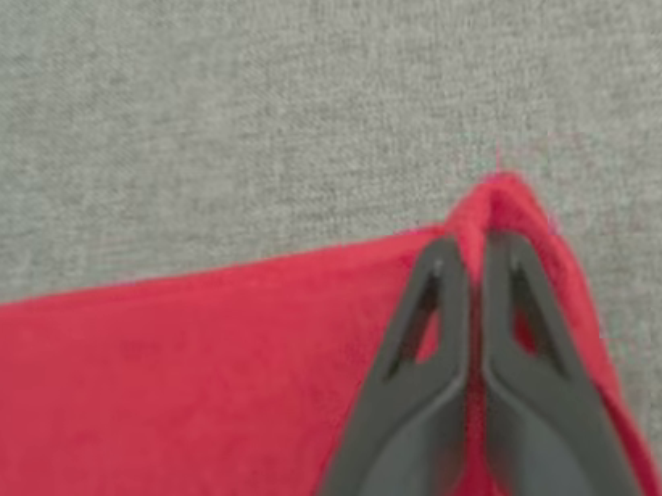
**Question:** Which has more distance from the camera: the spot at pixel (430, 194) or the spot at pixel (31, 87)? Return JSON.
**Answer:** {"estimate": "spot at pixel (31, 87)"}

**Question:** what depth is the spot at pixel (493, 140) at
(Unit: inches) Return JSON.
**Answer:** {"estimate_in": 5.6}

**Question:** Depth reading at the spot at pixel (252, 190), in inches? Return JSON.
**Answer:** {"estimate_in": 5.9}

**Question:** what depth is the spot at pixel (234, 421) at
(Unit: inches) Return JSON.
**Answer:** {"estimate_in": 5.4}

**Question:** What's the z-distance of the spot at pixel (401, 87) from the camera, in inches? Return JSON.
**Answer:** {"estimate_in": 5.9}

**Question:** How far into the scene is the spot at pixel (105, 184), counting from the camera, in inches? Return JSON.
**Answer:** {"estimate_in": 6.3}

